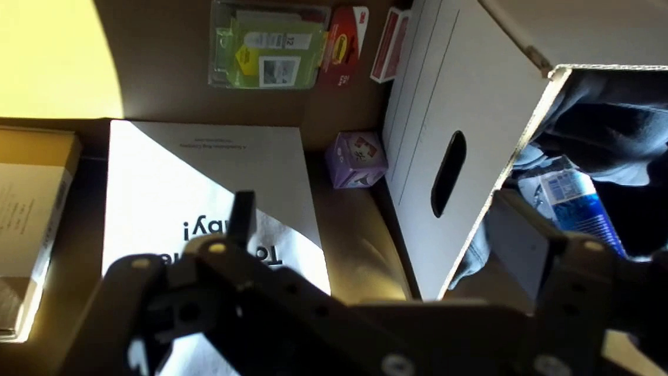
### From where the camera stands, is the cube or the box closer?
The box.

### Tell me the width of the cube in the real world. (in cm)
8.0cm.

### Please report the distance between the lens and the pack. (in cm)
45.8cm.

